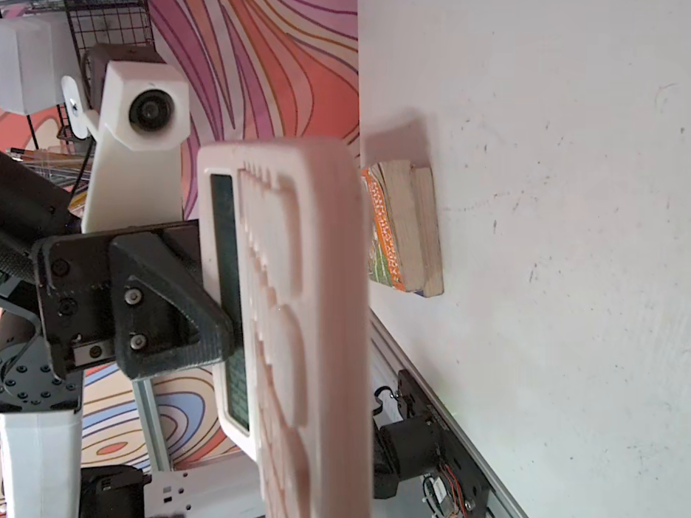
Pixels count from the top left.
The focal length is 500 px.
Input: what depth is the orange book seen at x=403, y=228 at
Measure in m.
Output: The camera is 0.53 metres from the orange book seen at x=403, y=228.
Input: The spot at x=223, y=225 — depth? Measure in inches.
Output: I'd estimate 8 inches.
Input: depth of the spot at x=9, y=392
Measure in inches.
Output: Its depth is about 13 inches.
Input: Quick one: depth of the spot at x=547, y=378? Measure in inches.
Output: Roughly 16 inches from the viewpoint.
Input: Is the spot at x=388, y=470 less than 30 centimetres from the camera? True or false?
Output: false
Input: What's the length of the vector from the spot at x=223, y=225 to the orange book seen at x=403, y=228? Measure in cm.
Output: Estimated: 34 centimetres.
